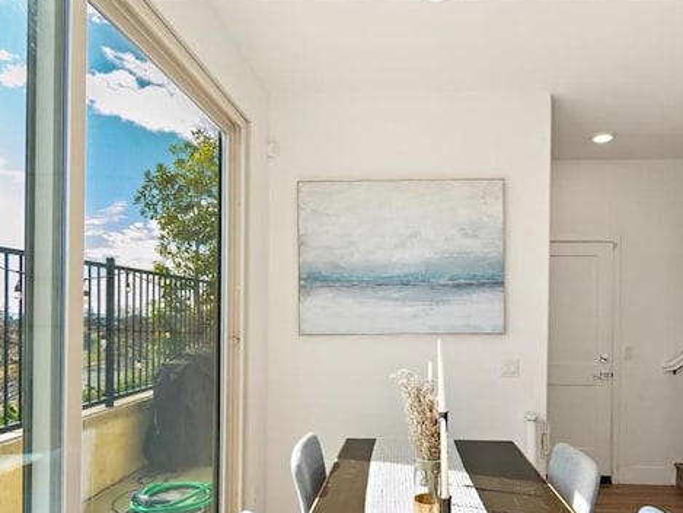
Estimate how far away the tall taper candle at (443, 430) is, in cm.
112.1
